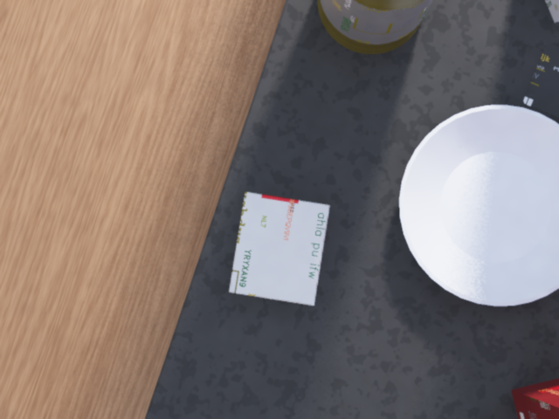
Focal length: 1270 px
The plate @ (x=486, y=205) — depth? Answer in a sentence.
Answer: The plate @ (x=486, y=205) sits 1.020 metres from the camera.
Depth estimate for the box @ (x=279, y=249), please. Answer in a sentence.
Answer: The distance between the lens and the box @ (x=279, y=249) is 0.991 metres.
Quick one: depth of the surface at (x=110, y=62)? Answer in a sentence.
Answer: The surface at (x=110, y=62) has a depth from the camera of 1.863 metres.
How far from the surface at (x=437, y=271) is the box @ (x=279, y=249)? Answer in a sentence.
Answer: distance from the box @ (x=279, y=249) to the surface at (x=437, y=271) is roughly 0.125 metres
